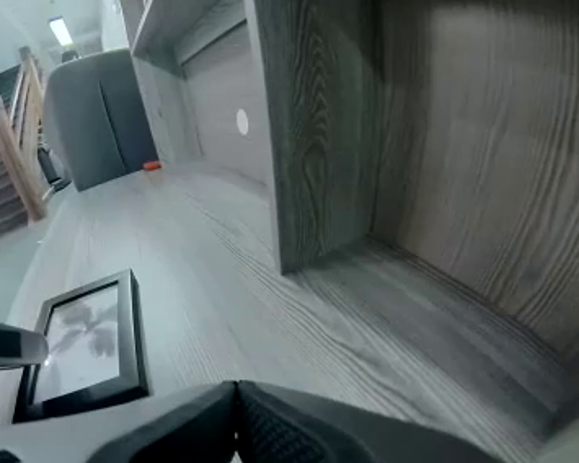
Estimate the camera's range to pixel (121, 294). Roughly 198 mm.
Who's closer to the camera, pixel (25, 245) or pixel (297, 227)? It's pixel (297, 227).
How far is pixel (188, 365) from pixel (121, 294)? It comes to 111 mm.
